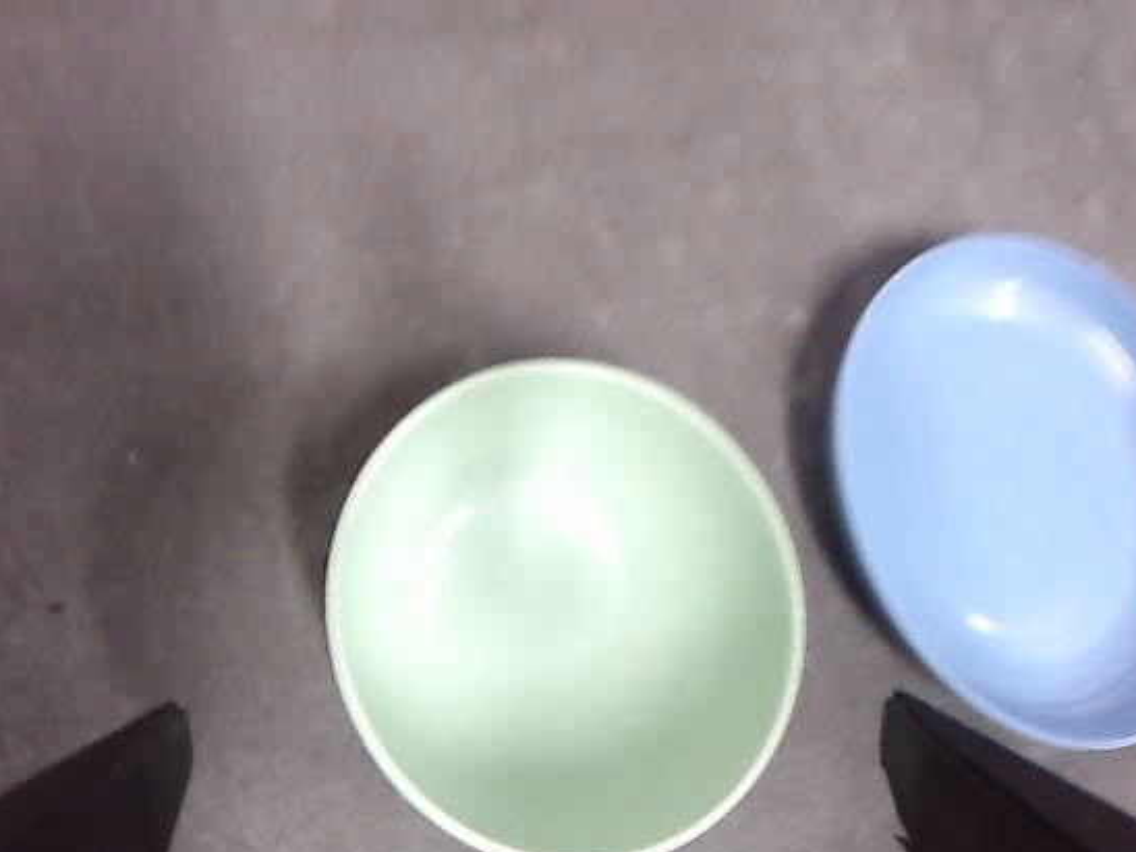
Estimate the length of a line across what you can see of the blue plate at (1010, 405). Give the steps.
Actual size ≈ 19.4 cm
Opposite edges: (1010, 235), (1010, 726)
Size in pixels = 726 - 235 = 491 px
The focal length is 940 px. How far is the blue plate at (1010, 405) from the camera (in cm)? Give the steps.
Distance from the camera = focal length * actual size / size in pixels = 940 * 19.4 / 491 = 37.1 cm
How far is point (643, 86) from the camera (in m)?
0.370
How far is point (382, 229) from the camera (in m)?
0.320
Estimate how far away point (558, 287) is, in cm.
33.7
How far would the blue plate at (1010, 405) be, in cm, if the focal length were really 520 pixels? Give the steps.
Distance from the camera = focal length * actual size / size in pixels = 520 * 19.4 / 491 = 20.5 cm
